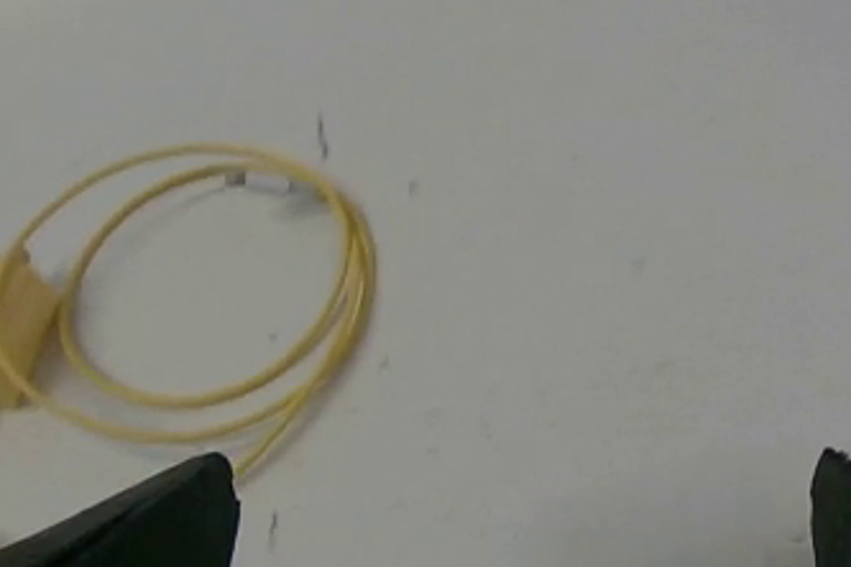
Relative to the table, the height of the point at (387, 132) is 0.0 cm.
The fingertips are 11.8 cm off the table.
